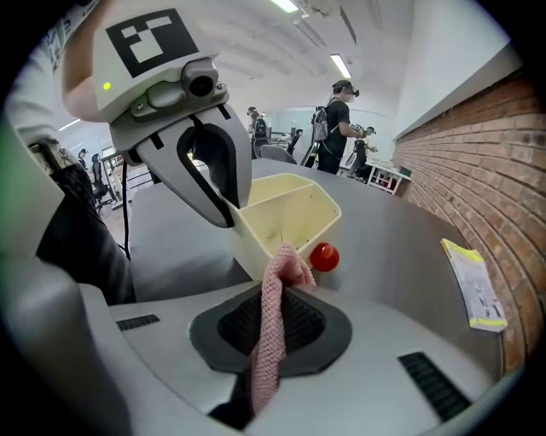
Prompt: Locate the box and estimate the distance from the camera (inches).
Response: <286, 216>, 6.5 in

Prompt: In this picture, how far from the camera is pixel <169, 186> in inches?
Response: 3.0 in

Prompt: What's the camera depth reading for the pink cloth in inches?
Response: 2.8 in

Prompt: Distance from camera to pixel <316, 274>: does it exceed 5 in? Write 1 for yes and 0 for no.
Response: 1

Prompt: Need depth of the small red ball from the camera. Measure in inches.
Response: 5.1 in

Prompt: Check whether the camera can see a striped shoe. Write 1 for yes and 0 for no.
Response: 0

